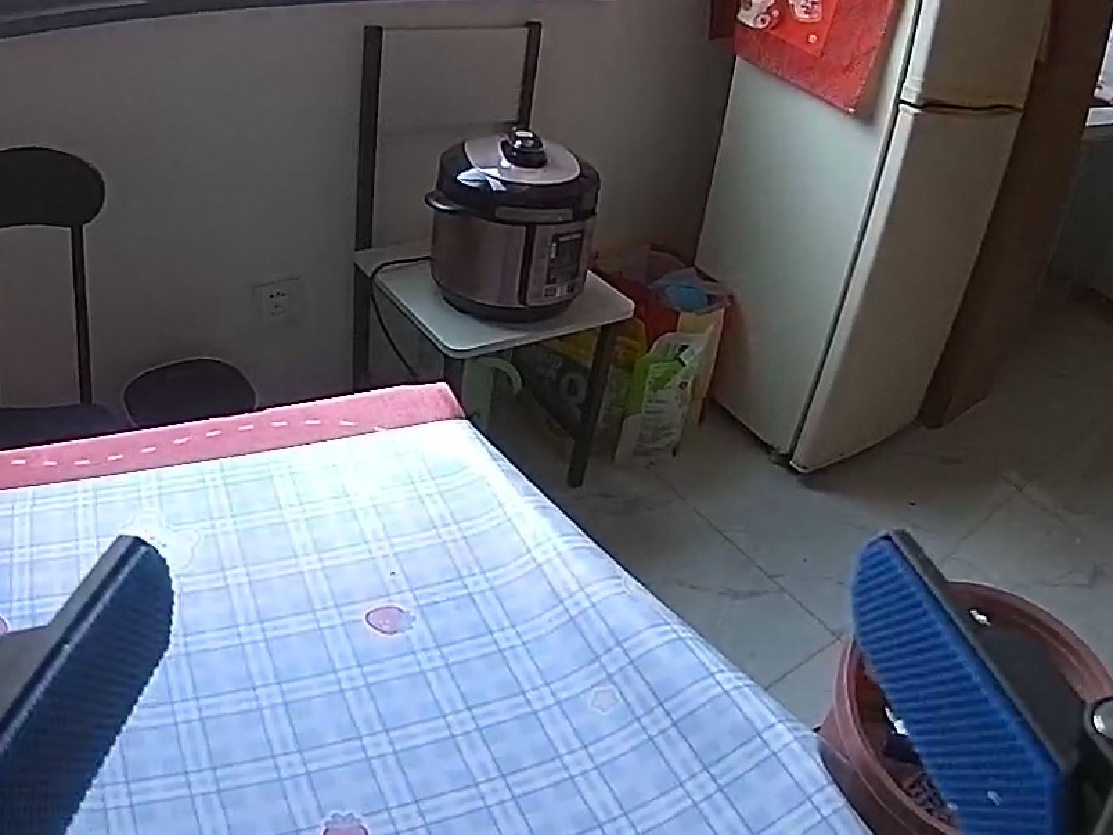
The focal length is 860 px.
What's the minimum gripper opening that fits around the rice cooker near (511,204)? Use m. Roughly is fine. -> 0.27m
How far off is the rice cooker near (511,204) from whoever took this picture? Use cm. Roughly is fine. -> 132cm
